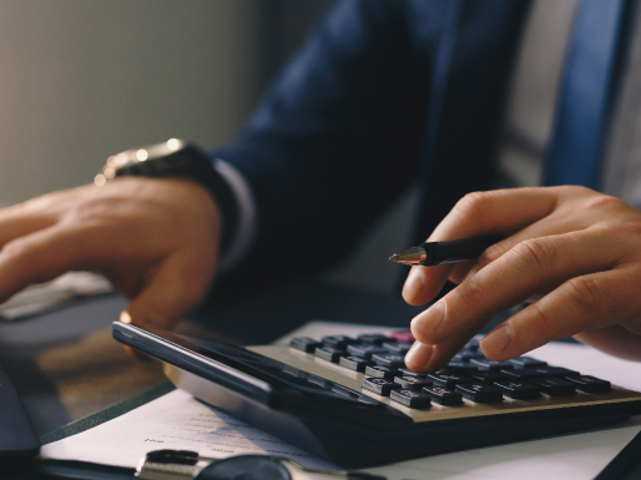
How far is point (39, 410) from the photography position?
439mm

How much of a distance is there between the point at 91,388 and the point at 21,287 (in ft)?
0.53

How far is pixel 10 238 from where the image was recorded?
2.08 feet

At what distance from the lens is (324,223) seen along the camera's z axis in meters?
1.02

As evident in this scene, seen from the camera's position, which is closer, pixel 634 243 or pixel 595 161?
pixel 634 243

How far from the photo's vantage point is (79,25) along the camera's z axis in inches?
77.8

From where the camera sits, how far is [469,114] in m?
1.05

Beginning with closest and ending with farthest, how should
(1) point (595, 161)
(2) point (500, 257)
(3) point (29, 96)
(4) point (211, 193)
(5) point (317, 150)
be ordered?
(2) point (500, 257), (4) point (211, 193), (1) point (595, 161), (5) point (317, 150), (3) point (29, 96)

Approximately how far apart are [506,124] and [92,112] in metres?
1.31

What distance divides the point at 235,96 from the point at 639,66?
166cm

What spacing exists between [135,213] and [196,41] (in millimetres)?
1740

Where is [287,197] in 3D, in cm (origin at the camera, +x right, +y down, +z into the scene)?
(-4, -5, 96)

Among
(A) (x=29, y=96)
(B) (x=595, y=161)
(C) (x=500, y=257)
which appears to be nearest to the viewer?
(C) (x=500, y=257)

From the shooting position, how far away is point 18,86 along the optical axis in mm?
1875

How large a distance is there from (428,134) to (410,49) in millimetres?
180

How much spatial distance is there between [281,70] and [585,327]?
222cm

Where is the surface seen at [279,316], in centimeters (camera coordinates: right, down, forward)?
(-4, 7, 71)

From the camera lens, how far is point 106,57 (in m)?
2.06

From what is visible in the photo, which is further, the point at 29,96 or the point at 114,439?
the point at 29,96

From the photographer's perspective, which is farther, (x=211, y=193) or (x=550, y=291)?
(x=211, y=193)

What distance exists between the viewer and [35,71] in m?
1.90

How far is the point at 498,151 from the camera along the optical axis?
3.61 ft

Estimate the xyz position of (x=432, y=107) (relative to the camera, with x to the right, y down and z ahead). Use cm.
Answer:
(15, -18, 107)
